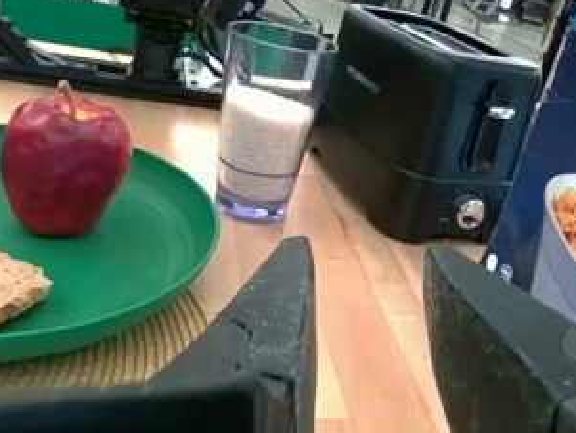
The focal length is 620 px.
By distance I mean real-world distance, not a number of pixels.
The point at [458, 142] and the point at [33, 192]: distance? Answer in a sentence.
The point at [458, 142] and the point at [33, 192] sit about 31.1 cm from each other.
What depth does the camera see the point at [33, 192] at? Answer in a sentence.
Seen from the camera, the point at [33, 192] lies at a depth of 36.9 cm.
Which is the closer of the two, the point at [458, 142] or the point at [347, 31]? Answer in a sentence.
Of the point at [458, 142] and the point at [347, 31], the shallower in depth is the point at [458, 142].
Could you check which is nearer to the camera, the point at [188, 296] or the point at [538, 416]? Answer in a sentence.
When the point at [188, 296] and the point at [538, 416] are compared by distance to the camera, the closer is the point at [538, 416].
nearer the camera? the point at [381, 234] or the point at [464, 313]
Answer in a sentence.
Of the point at [381, 234] and the point at [464, 313], the camera is closer to the point at [464, 313].
